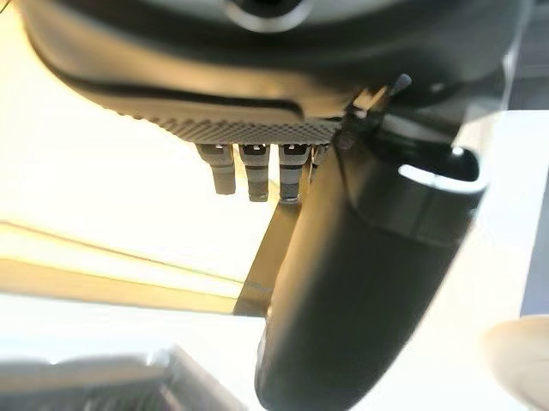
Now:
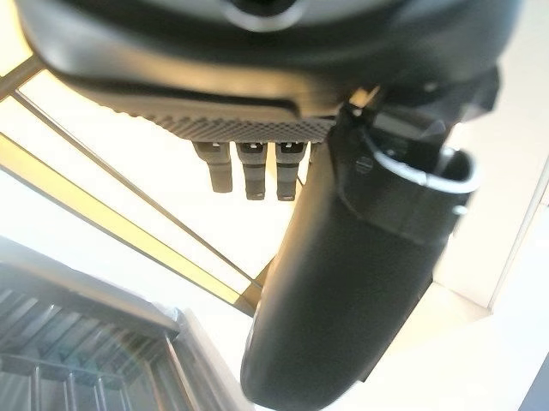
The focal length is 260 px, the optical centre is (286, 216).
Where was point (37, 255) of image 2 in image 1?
out of view
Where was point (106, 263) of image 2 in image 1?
[66, 336]
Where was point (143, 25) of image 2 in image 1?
on the gripper
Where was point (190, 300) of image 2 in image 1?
[179, 334]
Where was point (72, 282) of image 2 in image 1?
[27, 376]
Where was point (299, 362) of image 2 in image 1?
on the gripper
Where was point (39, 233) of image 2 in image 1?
out of view
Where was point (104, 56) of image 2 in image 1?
on the gripper
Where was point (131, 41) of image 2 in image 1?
on the gripper
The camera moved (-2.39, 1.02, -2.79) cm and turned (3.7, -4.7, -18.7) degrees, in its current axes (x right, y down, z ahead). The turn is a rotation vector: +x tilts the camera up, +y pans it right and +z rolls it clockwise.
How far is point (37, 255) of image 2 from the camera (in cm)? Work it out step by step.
Same point in image 1: out of view, so can't triangulate
Depth ≈ 23.5 cm
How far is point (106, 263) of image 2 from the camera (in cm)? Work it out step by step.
Same point in image 1: (66, 336)
Lens distortion: small
Without the rotation = (66, 336) rotated by (-3.7, 4.7, 18.7) degrees = (68, 277)
Parallax in x = 68 − 106 = -38 px
Pixels from centre = 68 − 286 = -218 px
Depth = (focal length × move right − pixels from centre × move ahead) / parallax = (260 × (-2.39) − (-218) × (-2.79)) / (-38) = (-621.4 − 608.22) / (-38) = -1229.62 / (-38) = 32.4 cm
